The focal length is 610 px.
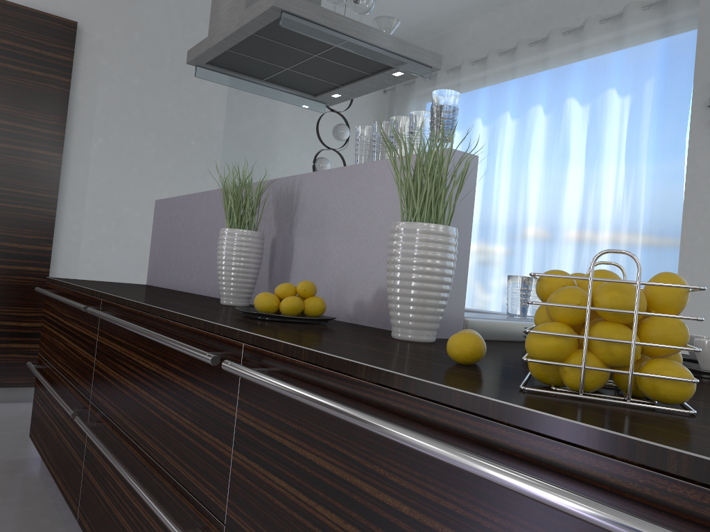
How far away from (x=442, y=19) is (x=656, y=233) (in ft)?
9.60

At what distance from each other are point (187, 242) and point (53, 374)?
782 millimetres

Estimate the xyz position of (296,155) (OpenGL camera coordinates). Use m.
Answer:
(-0.58, 1.09, -6.06)

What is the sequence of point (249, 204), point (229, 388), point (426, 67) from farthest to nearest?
point (426, 67) > point (249, 204) > point (229, 388)

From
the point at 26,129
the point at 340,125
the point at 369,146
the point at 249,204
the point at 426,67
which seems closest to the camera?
the point at 369,146

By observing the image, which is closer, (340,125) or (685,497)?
(685,497)

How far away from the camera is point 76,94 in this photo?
4.10 meters

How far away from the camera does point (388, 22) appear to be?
3001 millimetres

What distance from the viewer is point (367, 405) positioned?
827 mm

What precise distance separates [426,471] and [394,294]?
1.94 ft

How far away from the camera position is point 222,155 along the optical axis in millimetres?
5618

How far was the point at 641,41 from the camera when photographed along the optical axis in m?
4.27

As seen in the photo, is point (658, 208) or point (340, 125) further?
point (340, 125)

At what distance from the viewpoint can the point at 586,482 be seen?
1.82 feet

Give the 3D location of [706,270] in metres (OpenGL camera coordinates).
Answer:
(2.11, -0.03, -3.70)

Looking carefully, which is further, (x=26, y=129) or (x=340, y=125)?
(x=340, y=125)

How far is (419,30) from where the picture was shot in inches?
238

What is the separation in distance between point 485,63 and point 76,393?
4.56 m

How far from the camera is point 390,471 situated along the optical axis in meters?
0.78

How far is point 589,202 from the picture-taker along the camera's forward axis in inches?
176

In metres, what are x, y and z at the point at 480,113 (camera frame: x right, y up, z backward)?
(1.12, 1.37, -5.50)

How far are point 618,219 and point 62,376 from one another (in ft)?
11.7

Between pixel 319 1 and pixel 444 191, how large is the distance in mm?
1977
